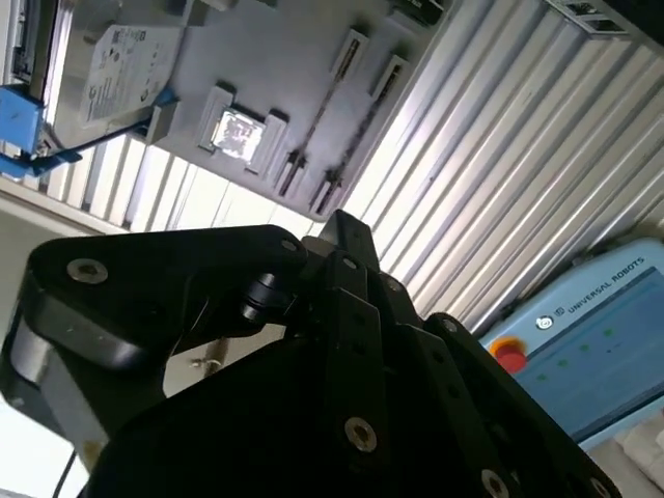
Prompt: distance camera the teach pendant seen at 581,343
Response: It's about 42.6 cm away.

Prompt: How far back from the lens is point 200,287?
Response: Point 200,287 sits about 9.2 cm away.

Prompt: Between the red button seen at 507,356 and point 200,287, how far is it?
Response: My estimate is 39.4 cm.

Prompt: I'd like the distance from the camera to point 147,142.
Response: Estimated at 31.6 cm.

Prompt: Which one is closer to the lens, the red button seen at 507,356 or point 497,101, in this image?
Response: Going with point 497,101.

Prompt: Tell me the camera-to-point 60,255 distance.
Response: Around 7.3 cm.

